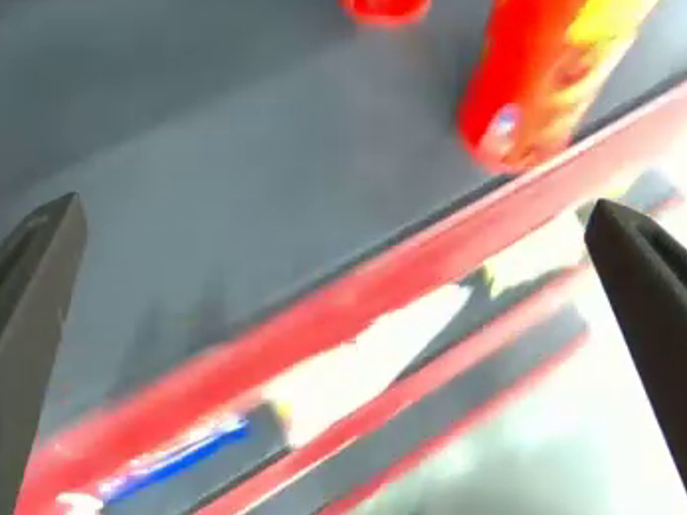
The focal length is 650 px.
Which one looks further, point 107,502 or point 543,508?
point 543,508

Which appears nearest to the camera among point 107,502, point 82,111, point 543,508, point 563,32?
point 563,32

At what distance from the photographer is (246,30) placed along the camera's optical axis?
427mm

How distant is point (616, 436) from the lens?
1.333 meters

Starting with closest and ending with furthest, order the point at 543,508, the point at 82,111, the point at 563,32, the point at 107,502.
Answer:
the point at 563,32, the point at 82,111, the point at 107,502, the point at 543,508

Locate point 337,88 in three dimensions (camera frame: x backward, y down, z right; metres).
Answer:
(-0.404, -0.106, -0.004)

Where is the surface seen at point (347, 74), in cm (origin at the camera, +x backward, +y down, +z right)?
(-41.1, -11.7, 0.3)

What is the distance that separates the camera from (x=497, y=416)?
1290 millimetres

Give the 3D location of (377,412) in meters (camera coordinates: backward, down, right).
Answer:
(-0.741, 0.178, 0.038)

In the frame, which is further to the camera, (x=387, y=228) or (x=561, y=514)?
(x=561, y=514)

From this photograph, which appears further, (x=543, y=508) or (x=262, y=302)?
(x=543, y=508)

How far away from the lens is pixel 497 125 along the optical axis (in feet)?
1.185

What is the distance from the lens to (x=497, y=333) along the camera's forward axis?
803 mm

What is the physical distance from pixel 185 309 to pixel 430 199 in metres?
0.148

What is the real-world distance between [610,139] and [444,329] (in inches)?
16.25

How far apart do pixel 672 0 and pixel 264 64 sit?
0.929 feet

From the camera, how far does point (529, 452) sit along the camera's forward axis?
1281 mm

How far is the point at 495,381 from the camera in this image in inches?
47.49

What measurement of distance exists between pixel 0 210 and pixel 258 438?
16.85 inches

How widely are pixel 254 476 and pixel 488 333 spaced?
32.3cm

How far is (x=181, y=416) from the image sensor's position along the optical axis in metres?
0.315

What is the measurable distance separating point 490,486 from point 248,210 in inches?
41.24

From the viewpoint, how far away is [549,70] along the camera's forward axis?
0.316 metres
